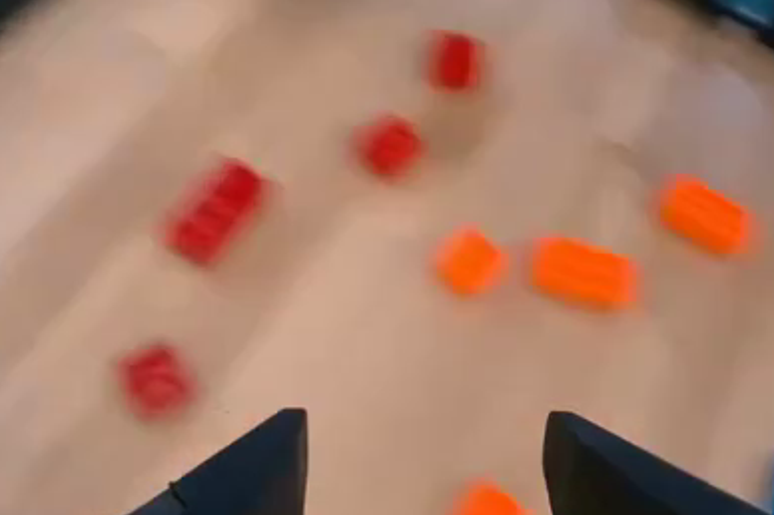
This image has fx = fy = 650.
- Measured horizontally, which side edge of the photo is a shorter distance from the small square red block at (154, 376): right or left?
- Left.
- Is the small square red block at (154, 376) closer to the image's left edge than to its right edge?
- Yes.
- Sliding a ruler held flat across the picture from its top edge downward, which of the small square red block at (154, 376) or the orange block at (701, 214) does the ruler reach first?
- The orange block.
